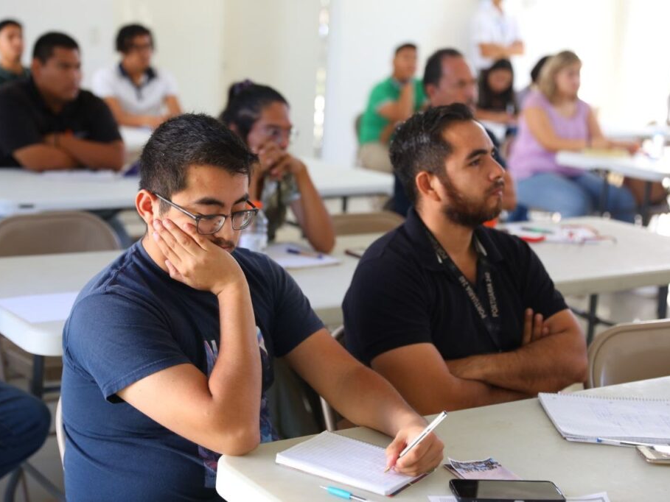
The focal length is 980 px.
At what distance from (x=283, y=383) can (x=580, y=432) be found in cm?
73

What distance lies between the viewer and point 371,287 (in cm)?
235

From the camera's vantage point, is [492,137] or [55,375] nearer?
[55,375]

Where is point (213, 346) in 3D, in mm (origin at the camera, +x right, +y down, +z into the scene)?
(-220, 173, 1779)

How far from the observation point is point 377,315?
7.62 feet

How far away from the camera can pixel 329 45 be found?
922 cm

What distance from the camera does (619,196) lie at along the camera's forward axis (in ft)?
19.3

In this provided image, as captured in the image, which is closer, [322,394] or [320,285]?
[322,394]

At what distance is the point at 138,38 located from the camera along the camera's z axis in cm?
639

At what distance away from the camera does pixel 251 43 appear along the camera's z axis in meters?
9.51

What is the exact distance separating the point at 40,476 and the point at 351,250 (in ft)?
4.30

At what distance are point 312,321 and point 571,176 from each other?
4.31 metres

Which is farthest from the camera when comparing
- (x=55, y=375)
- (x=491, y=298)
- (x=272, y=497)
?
(x=55, y=375)

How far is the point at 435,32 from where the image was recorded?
9722 mm

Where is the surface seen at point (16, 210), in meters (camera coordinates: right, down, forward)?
(-1.22, -0.16, 3.75)

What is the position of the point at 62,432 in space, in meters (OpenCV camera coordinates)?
(-0.53, 0.35, 1.89)

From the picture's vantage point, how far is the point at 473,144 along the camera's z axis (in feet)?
8.43

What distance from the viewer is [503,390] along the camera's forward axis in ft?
7.77

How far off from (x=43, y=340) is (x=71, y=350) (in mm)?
577

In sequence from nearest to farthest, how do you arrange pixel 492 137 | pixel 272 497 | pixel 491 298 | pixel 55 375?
pixel 272 497 → pixel 491 298 → pixel 55 375 → pixel 492 137

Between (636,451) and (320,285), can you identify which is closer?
(636,451)

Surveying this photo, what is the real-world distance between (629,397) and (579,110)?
14.4 ft

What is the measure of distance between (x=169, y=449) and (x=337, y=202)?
7.12 metres
